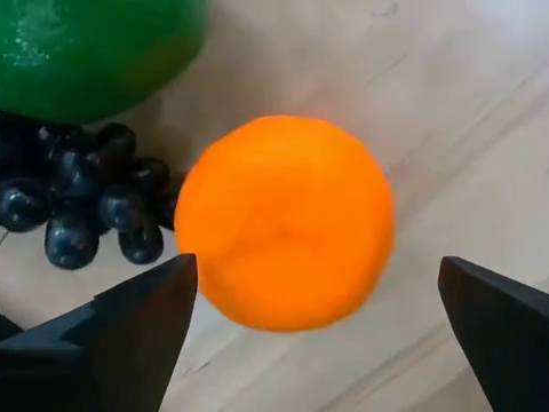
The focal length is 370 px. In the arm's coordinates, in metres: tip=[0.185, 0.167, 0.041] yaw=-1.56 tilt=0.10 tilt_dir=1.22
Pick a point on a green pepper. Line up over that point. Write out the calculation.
Green pepper: at (63, 61)
Going straight down, the gripper lands at: (327, 263)
Offset right in the image: about -0.073 m
Offset up in the image: about 0.060 m
Image right, in the arm's axes = (cos(yaw), sin(yaw)) = (cos(-1.56), sin(-1.56)) = (0.011, -1.000)
Image up, in the arm's axes = (-sin(yaw), cos(yaw)) = (1.000, 0.011)
Move = offset right * image right + offset up * image up = -0.073 * (0.011, -1.000) + 0.060 * (1.000, 0.011) = (0.059, 0.074) m
New position = tip + move = (0.185, 0.167) + (0.059, 0.074) = (0.244, 0.241) m
Length of the move = sqrt(0.059^2 + 0.074^2) = 0.095 m
Lined up before moving (within 0.02 m)? 0.095 >= 0.02, so no
